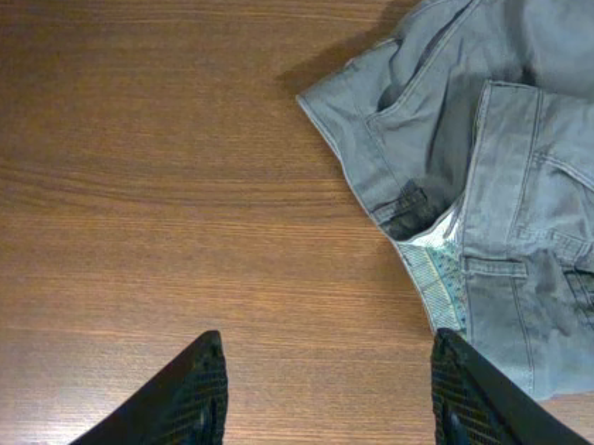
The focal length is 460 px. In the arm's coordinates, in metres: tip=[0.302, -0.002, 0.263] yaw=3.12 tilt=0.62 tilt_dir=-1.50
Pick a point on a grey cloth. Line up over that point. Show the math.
Grey cloth: pixel (552, 127)
Spot straight below the gripper: (352, 289)
Error right in the image ≈ 0.139 m
Error up in the image ≈ 0.113 m
Image right, in the arm's axes = (cos(yaw), sin(yaw)) = (cos(3.12), sin(3.12)) = (-1.000, 0.022)
Image up, in the arm's axes = (-sin(yaw), cos(yaw)) = (-0.022, -1.000)
Move = error right × image right + error up × image up = 0.139 × (-1.000, 0.022) + 0.113 × (-0.022, -1.000) = (-0.141, -0.110) m
New position = tip + move = (0.302, -0.002) + (-0.141, -0.110) = (0.161, -0.112) m
Distance to move = √((-0.141)² + (-0.110)²) = 0.179 m
Lined up before moving (within 0.02 m)? 0.179 ≥ 0.02, so no
